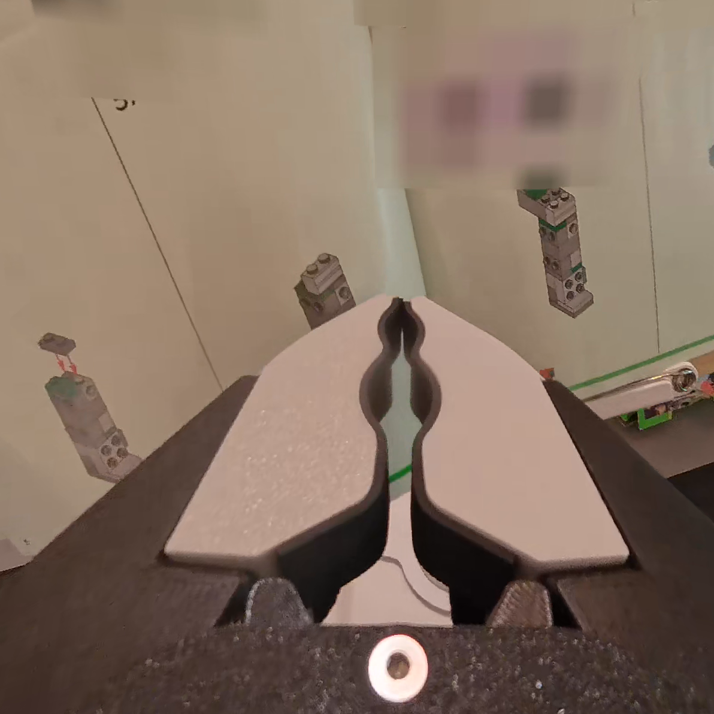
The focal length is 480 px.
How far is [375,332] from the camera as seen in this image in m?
0.11

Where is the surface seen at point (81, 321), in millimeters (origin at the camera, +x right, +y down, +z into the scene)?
(-88, -12, 167)

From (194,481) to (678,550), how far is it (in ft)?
0.23

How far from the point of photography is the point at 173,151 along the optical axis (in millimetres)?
152

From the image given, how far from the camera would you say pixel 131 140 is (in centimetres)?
15.3

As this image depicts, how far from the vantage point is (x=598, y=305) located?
0.608 ft

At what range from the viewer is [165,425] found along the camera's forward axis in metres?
0.17

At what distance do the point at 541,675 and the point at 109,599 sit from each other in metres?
0.05

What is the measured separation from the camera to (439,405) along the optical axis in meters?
0.09

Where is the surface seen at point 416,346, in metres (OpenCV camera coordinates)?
(0.014, -0.003, 0.109)

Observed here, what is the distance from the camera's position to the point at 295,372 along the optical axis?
98 mm

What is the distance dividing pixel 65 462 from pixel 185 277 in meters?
0.08

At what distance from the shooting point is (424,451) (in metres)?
0.08

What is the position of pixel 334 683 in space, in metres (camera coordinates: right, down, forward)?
(-0.002, 0.032, 0.050)

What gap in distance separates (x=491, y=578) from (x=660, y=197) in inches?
7.13

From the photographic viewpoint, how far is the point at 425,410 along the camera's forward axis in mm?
102
